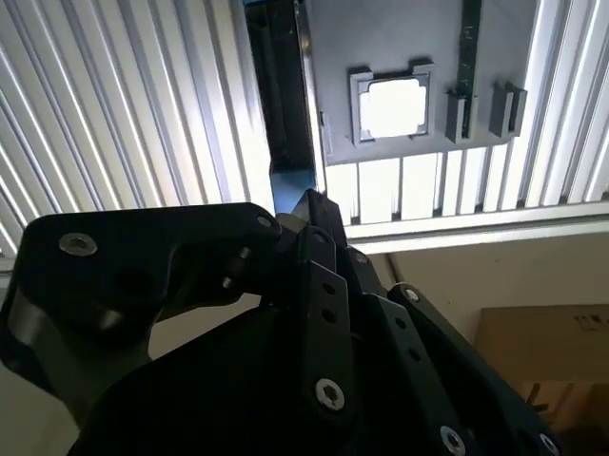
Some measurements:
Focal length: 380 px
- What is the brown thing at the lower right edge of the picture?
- It looks like a cardboard box.
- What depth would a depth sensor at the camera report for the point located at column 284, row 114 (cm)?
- 15.8 centimeters
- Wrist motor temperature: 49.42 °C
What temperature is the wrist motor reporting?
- 49.42 °C
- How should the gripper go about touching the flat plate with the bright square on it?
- Approach it slowly and press gently, so the small raised clips around the square aren't bent or snapped.
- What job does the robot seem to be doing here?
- Possibly assembling or handling computer hardware parts.
